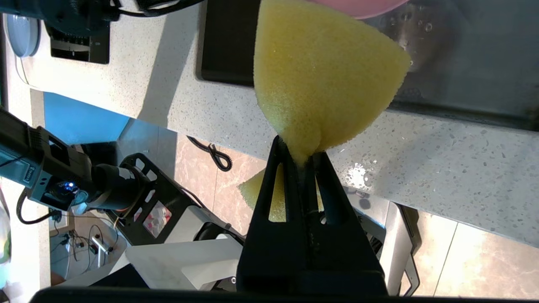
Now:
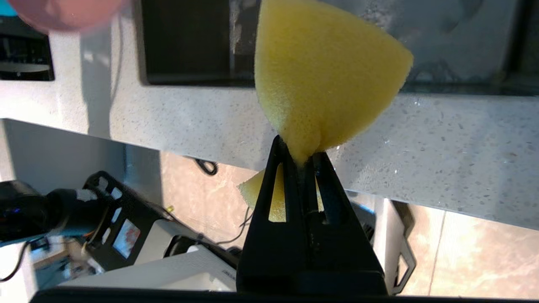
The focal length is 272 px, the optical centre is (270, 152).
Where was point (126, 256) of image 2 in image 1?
[156, 235]
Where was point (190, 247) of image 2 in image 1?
[219, 235]
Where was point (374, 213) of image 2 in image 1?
[384, 228]
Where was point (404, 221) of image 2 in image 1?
[412, 240]
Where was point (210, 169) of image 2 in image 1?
[225, 164]
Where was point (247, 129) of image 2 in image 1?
hidden
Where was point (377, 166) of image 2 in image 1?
[418, 180]
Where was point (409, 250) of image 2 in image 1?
[414, 267]
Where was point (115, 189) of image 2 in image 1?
[150, 172]
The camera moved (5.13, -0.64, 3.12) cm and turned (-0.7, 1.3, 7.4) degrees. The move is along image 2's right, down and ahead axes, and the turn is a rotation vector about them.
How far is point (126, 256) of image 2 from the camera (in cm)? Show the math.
Same point in image 1: (156, 235)
Lens distortion: small
With the camera's turn undone = (156, 235) rotated by (0.7, -1.3, -7.4) degrees = (161, 247)
Parallax in x = 161 - 126 = 35 px
Pixels from centre = 161 - 270 = -109 px
Depth = (focal length · move right - pixels from centre · move ahead) / parallax = (272 · 5.13 - (-109) · 3.12) / 35 = (1395.36 - (-340.08)) / 35 = 1735.44 / 35 = 49.6 cm
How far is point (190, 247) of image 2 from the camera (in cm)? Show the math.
Same point in image 1: (219, 235)
Lens distortion: small
With the camera's turn undone = (219, 235) rotated by (0.7, -1.3, -7.4) degrees = (224, 238)
Parallax in x = 224 - 190 = 34 px
Pixels from centre = 224 - 270 = -46 px
Depth = (focal length · move right - pixels from centre · move ahead) / parallax = (272 · 5.13 - (-46) · 3.12) / 34 = (1395.36 - (-143.52)) / 34 = 1538.88 / 34 = 45.3 cm
